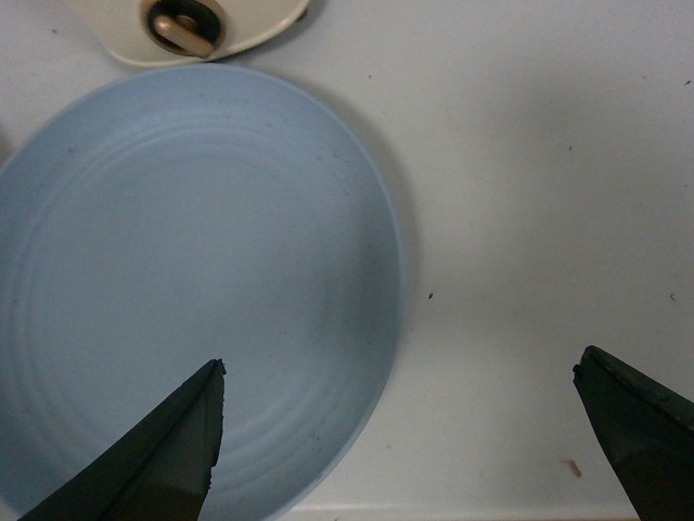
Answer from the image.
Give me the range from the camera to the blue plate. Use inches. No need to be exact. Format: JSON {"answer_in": 9}
